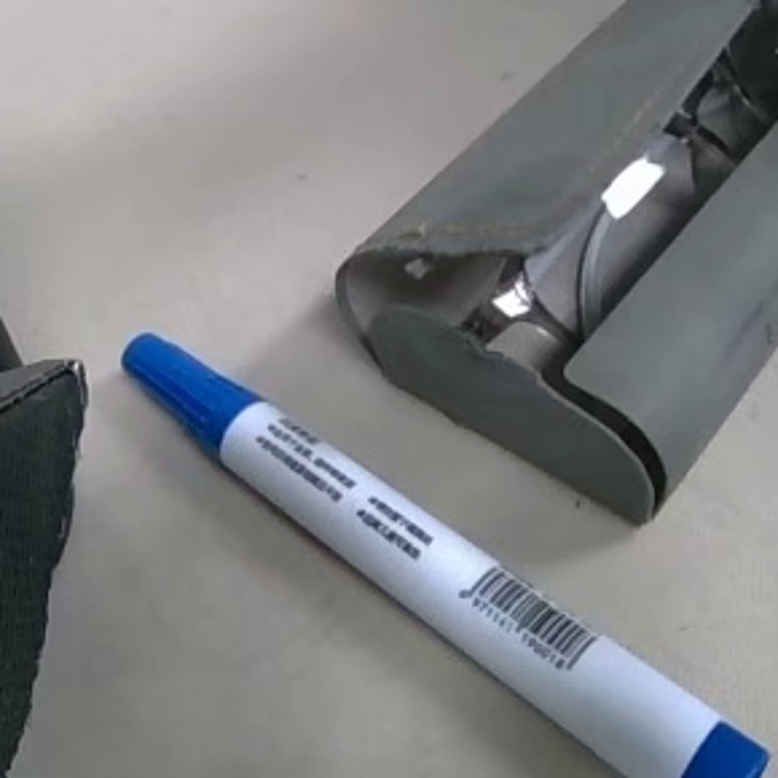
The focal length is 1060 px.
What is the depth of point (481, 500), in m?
0.184
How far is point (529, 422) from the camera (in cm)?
17.8
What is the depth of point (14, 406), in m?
0.087
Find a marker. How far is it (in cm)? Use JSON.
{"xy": [631, 714], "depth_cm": 13.8}
